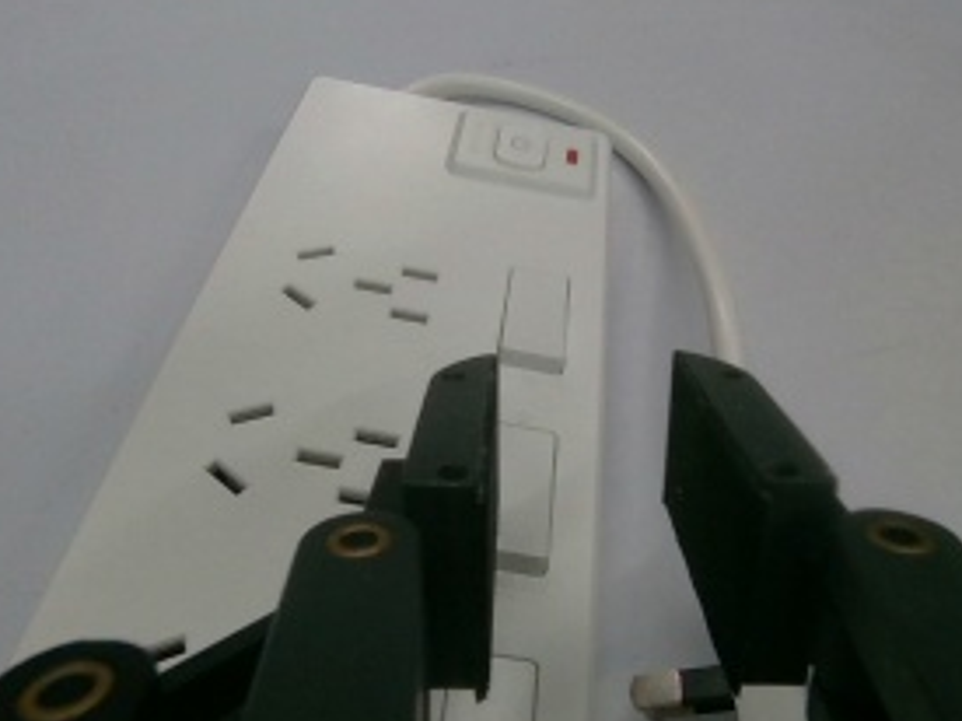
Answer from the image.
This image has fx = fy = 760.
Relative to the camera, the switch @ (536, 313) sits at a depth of 17 centimetres.
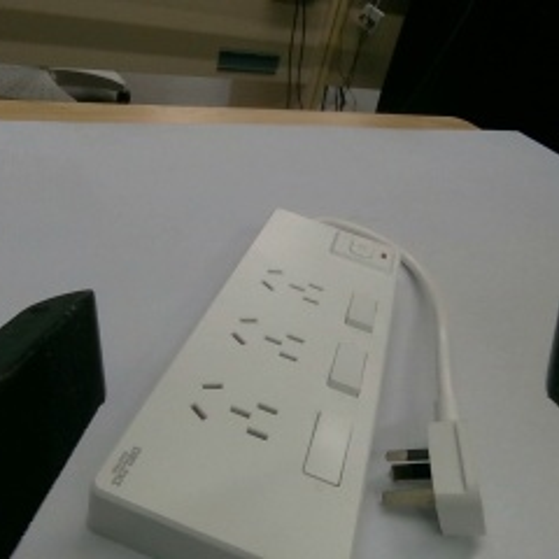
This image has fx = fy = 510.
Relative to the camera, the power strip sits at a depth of 17 centimetres.
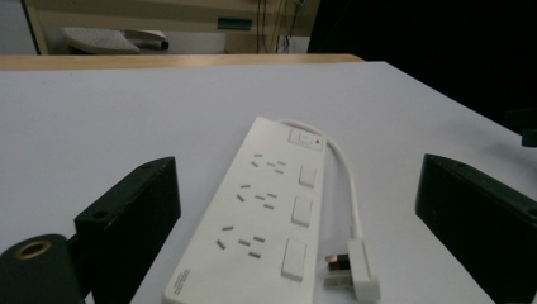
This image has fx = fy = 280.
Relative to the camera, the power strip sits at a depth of 18 centimetres.
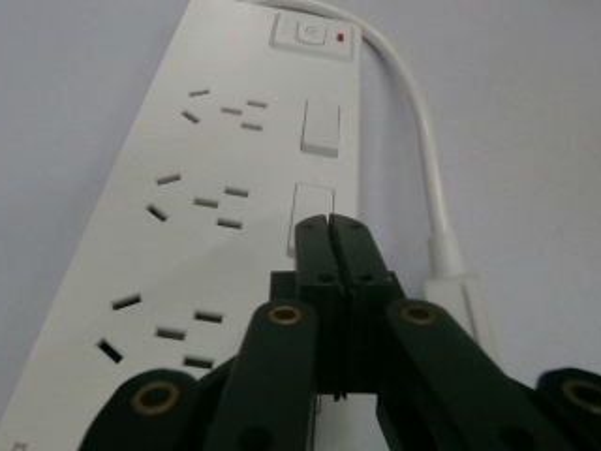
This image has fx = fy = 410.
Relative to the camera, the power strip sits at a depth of 14 centimetres.
